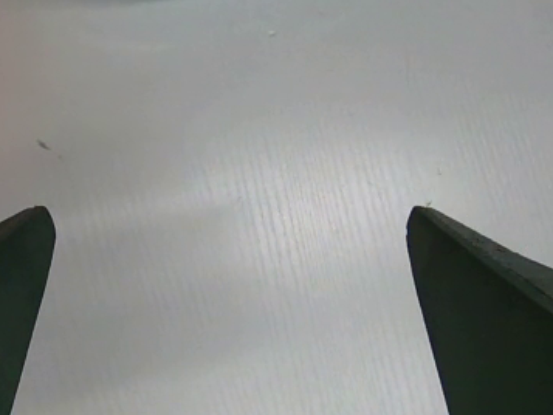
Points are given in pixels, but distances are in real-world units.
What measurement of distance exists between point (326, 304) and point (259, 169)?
0.079 metres

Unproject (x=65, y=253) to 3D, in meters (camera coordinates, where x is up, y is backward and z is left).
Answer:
(-0.023, -0.304, 0.107)

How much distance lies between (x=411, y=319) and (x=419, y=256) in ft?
0.659

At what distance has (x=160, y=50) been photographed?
1.034 ft

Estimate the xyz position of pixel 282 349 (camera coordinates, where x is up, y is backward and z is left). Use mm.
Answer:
(-73, -325, -3)

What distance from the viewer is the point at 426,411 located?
34.0cm

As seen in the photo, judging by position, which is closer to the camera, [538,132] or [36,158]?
[36,158]

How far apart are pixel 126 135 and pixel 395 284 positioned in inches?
6.47

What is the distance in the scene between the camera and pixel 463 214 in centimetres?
34.6

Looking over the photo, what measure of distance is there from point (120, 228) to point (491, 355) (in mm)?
234

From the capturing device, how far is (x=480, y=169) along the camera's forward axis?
13.72 inches

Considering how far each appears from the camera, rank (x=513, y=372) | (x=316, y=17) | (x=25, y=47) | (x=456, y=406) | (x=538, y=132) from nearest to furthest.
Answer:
(x=513, y=372)
(x=456, y=406)
(x=25, y=47)
(x=316, y=17)
(x=538, y=132)

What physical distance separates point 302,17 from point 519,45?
5.10 inches

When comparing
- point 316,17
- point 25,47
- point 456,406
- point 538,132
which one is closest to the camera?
point 456,406

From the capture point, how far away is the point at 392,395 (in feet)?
1.103

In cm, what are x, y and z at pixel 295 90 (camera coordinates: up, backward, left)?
(6.4, -32.9, -1.0)

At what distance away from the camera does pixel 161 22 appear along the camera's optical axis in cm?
31.5

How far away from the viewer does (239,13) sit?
12.74 inches

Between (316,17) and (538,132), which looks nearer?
(316,17)

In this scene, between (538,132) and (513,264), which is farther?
(538,132)

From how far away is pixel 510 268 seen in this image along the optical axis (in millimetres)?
106

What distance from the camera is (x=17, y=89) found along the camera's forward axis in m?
0.301

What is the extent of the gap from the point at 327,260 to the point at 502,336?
0.746 feet
